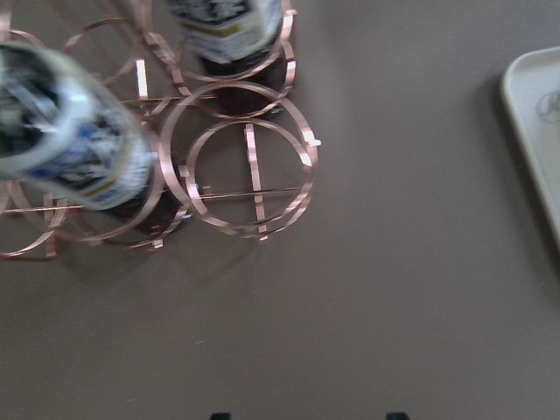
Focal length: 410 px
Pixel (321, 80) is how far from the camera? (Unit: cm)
approximately 35.0 cm
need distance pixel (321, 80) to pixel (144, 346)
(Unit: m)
approximately 0.261 m
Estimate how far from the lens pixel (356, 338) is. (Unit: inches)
approximately 12.6 in
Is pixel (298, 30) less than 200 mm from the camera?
nope
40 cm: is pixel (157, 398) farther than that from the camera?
nope
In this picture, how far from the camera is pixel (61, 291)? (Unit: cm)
approximately 32.3 cm
